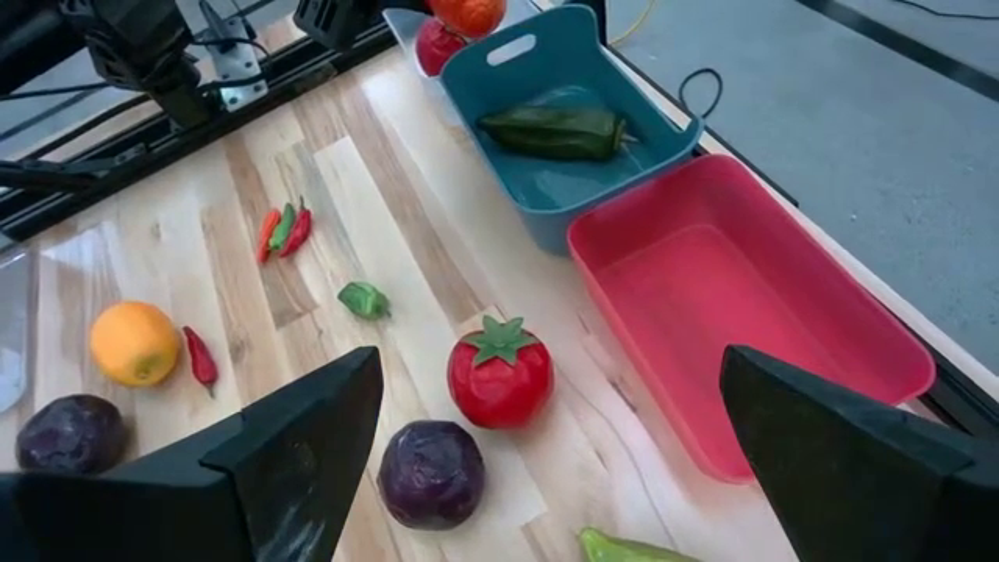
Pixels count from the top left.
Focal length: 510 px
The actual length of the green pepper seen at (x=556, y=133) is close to 4.7in.
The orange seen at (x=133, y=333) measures 2.8in across.
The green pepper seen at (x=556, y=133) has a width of 1.7in.
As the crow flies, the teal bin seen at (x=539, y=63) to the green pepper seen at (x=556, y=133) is 3.3in.
